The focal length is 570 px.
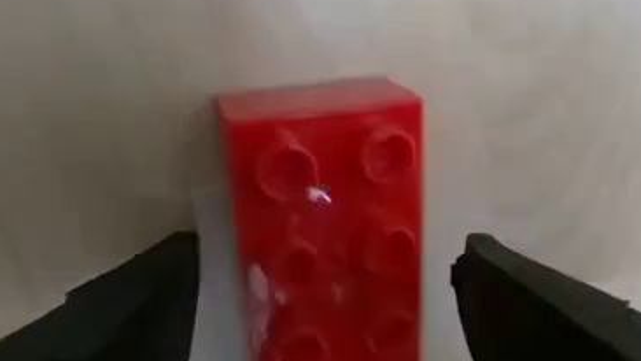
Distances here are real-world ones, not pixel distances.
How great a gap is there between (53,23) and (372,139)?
0.182 ft

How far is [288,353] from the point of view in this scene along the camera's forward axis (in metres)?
0.098

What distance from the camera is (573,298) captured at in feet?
0.260

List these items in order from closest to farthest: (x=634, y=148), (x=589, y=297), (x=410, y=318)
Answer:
(x=589, y=297) < (x=410, y=318) < (x=634, y=148)

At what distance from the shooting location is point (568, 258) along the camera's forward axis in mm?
136

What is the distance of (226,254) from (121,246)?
0.067 ft

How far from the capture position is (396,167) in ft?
0.304

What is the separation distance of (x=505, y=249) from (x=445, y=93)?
0.033 meters

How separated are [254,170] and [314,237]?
0.050 ft

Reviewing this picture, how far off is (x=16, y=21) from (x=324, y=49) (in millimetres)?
53

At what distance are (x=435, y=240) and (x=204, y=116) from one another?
0.057 m

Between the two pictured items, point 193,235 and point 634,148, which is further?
point 634,148

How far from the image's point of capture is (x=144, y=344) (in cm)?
7.1

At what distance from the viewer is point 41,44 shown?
3.54 inches

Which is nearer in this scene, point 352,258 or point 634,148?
point 352,258

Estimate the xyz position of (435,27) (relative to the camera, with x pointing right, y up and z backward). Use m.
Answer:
(0.021, 0.029, -0.108)

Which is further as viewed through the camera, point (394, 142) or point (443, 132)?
point (443, 132)

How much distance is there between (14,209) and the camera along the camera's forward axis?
9.8 centimetres

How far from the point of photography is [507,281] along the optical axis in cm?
8.8

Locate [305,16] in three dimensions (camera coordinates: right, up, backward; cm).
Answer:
(-0.3, 2.9, -10.0)

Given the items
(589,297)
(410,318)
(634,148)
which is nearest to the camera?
(589,297)

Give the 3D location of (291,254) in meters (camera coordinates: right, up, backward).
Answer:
(-0.005, -0.012, -0.093)

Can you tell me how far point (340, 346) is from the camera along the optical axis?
10.0 centimetres
